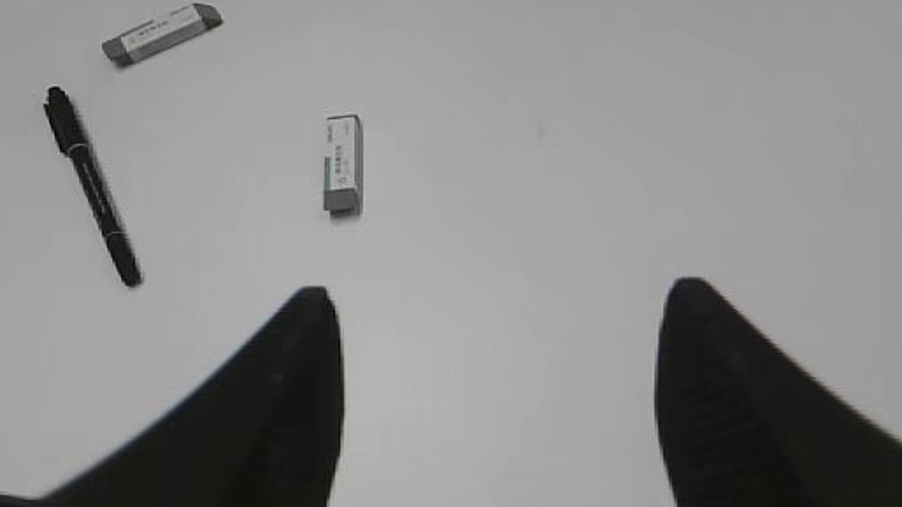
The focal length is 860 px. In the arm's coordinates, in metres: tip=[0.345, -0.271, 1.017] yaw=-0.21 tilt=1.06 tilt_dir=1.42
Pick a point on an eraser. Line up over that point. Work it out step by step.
Eraser: at (344, 128)
Spot straight below the gripper: below the image
Offset right in the image: about -0.097 m
Offset up in the image: about 0.223 m
Image right, in the arm's axes = (cos(yaw), sin(yaw)) = (cos(-0.21), sin(-0.21)) = (0.978, -0.208)
Image up, in the arm's axes = (-sin(yaw), cos(yaw)) = (0.208, 0.978)
Move = offset right * image right + offset up * image up = -0.097 * (0.978, -0.208) + 0.223 * (0.208, 0.978) = (-0.048, 0.238) m
Target = tip + move = (0.345, -0.271) + (-0.048, 0.238) = (0.297, -0.033) m
Distance to move = sqrt((-0.048)^2 + 0.238^2) = 0.243 m
Already lined up (within 0.02 m)? 0.243 >= 0.02, so no
